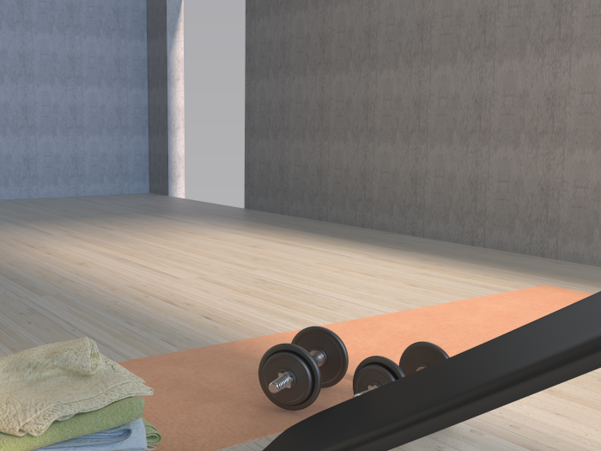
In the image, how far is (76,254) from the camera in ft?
13.9

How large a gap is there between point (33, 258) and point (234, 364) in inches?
87.2

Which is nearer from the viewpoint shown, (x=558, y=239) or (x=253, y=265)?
(x=253, y=265)

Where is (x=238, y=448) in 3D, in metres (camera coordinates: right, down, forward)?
(-0.14, 0.51, 1.71)

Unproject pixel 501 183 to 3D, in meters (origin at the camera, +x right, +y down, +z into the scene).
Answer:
(1.19, -0.25, 4.62)

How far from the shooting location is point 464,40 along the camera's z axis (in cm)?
478

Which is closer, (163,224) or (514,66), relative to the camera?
(514,66)

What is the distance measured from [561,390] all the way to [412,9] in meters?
3.47

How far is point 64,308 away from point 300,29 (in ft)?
12.1

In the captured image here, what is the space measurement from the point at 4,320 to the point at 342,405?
1770mm

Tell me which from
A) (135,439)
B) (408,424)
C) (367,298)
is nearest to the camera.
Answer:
(408,424)

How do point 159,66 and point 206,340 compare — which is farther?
point 159,66

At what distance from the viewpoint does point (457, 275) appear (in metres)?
3.85

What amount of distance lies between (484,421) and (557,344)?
0.90m

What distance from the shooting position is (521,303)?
324 cm

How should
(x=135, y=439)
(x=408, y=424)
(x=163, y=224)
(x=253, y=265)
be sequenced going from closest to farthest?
(x=408, y=424), (x=135, y=439), (x=253, y=265), (x=163, y=224)

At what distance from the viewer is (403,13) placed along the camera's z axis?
5.16 metres

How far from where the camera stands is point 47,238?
15.9 feet

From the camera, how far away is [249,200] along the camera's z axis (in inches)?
266

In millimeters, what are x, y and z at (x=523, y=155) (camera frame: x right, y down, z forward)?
(1281, -399, 4495)

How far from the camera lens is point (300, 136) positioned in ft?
20.1

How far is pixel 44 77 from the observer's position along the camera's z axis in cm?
747

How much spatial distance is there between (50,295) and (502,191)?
2.73m
